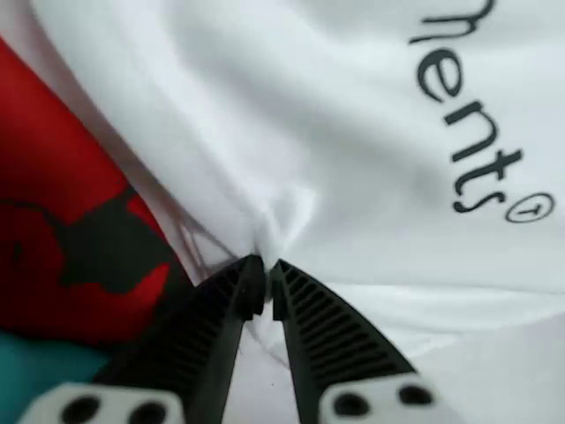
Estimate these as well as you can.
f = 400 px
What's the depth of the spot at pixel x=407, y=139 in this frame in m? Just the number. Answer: 0.119
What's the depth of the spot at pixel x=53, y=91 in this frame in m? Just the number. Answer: 0.100
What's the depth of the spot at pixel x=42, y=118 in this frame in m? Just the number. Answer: 0.095
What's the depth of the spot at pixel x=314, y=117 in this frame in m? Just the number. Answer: 0.112
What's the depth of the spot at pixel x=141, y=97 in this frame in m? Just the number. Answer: 0.102
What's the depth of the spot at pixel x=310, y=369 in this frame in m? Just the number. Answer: 0.086
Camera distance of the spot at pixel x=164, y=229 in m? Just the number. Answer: 0.127
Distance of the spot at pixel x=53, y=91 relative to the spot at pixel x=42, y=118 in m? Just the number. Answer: 0.009
